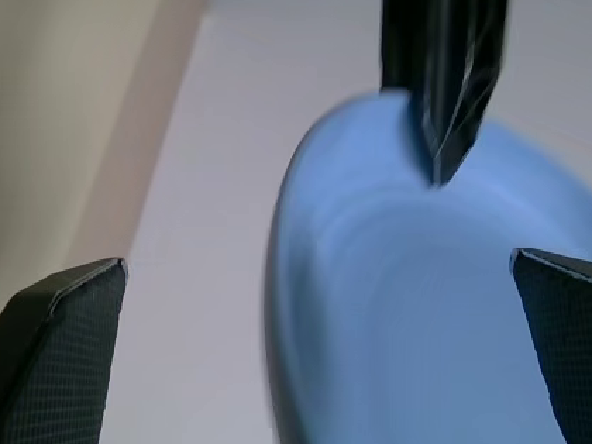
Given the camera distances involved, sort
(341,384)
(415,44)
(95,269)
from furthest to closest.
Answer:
(415,44) → (341,384) → (95,269)

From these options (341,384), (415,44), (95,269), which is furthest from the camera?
(415,44)

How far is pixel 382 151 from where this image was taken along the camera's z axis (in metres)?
0.17

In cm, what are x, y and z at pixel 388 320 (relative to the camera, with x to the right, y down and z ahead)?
(2.5, 2.7, 15.4)

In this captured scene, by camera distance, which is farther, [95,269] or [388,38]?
[388,38]

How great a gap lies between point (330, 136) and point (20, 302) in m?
0.10

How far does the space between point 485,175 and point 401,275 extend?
0.06m

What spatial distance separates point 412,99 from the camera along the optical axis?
17.9 centimetres

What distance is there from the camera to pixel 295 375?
0.11 m

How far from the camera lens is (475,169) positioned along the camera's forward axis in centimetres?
19.6

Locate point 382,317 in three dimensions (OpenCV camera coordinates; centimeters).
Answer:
(2.4, 2.6, 15.4)

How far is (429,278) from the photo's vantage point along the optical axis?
0.549ft

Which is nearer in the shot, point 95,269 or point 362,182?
point 95,269

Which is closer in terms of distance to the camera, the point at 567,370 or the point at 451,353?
the point at 567,370

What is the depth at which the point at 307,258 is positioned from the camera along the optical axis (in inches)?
5.63

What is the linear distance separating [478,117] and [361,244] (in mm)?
66

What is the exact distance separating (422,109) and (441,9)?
0.03 metres

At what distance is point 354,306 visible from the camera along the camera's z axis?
151mm

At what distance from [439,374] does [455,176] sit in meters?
0.07

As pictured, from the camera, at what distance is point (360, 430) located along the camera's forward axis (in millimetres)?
124

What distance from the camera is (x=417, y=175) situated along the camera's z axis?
18.4cm

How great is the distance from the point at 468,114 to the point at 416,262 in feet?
0.19

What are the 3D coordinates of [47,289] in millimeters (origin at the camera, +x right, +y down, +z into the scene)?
(-36, 10, 78)
